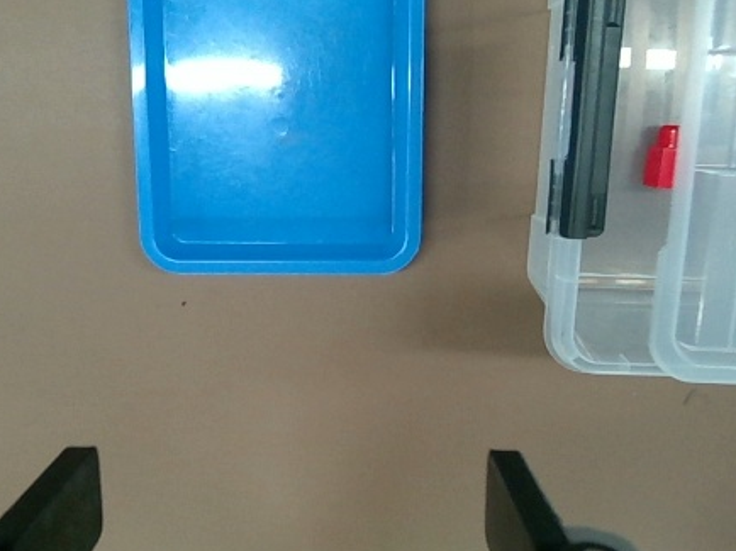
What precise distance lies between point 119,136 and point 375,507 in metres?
0.464

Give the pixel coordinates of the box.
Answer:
[585,338]

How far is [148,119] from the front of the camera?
589 mm

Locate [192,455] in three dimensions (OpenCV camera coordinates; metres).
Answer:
(-0.186, 0.189, 0.694)

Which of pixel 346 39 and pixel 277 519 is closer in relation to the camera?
pixel 346 39

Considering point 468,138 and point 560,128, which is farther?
point 468,138

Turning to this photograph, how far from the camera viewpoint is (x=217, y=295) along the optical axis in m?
0.654

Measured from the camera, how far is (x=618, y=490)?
71.4cm

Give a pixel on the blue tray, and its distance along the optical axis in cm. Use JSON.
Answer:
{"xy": [280, 82], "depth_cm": 60.6}

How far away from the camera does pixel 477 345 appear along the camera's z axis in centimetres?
67.2

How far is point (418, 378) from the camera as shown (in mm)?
679

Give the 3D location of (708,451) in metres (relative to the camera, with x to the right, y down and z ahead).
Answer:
(0.351, 0.182, 0.706)

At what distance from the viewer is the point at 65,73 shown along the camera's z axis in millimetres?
600

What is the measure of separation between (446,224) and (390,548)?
35.7 centimetres

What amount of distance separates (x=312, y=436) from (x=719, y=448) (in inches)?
16.62

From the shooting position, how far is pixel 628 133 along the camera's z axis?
0.623 metres

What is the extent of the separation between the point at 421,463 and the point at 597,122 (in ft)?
1.317

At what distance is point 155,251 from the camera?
61.6 cm

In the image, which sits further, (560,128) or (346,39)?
(346,39)
